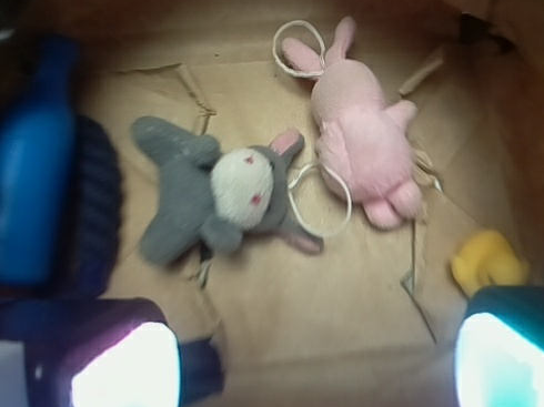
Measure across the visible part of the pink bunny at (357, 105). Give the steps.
Actual size ≈ 10.0 cm
Edges: (334, 39), (399, 223)
Size in pixels = √((399 - 334)² + (223 - 39)²) = 195 px
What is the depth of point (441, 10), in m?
0.19
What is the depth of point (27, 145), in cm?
13.4
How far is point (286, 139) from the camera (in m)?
0.18
